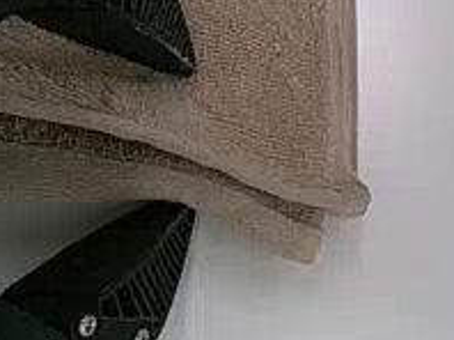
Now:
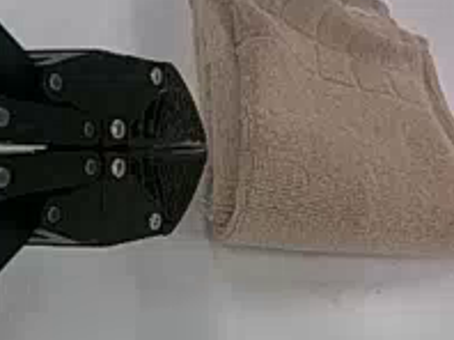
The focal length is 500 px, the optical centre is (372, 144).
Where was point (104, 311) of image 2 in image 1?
out of view
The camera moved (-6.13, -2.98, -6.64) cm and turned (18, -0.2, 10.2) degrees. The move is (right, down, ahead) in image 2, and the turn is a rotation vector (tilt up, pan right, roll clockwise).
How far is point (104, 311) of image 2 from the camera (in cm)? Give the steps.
Match in image 1: out of view, so can't triangulate
Depth ≈ 19.6 cm
